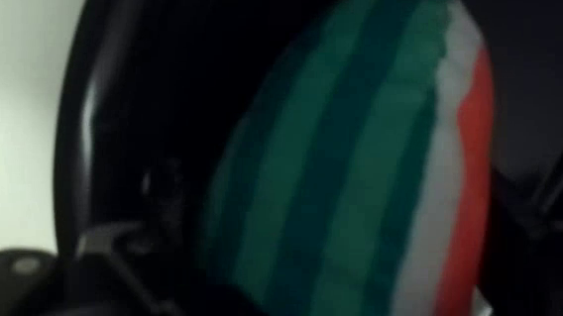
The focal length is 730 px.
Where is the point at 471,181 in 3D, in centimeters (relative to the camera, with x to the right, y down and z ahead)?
(3.2, 0.4, 13.2)

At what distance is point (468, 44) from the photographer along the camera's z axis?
14.3cm

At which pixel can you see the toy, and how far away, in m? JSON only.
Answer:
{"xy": [354, 162], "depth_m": 0.130}

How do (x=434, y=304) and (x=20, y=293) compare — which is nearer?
(x=20, y=293)

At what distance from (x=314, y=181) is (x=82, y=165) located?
0.048 m

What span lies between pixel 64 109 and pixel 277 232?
0.050 m

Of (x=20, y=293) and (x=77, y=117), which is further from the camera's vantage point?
(x=77, y=117)

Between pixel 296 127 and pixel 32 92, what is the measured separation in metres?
0.071

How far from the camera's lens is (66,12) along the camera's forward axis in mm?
164

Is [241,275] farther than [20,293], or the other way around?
[241,275]

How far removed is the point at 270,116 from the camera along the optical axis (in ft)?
0.473

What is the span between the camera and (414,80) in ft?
0.439

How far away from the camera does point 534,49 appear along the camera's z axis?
0.615 feet

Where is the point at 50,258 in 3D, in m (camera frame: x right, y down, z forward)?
(-0.037, 0.016, 0.114)

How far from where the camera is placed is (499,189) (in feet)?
0.494

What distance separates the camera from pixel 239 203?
5.39 inches

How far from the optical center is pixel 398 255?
0.125m
